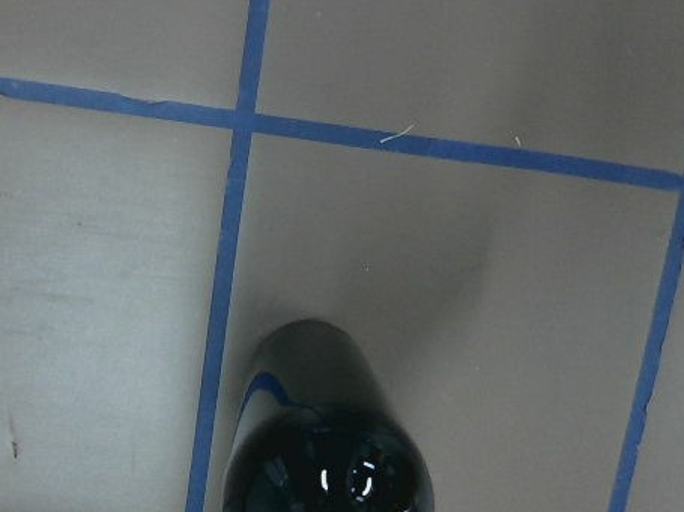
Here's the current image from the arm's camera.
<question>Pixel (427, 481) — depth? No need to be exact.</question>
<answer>24 cm</answer>
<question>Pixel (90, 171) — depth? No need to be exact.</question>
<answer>36 cm</answer>
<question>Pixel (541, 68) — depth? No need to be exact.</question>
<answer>37 cm</answer>
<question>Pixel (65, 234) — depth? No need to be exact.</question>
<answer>36 cm</answer>
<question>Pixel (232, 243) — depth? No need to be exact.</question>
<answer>37 cm</answer>
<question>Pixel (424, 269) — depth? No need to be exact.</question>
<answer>38 cm</answer>
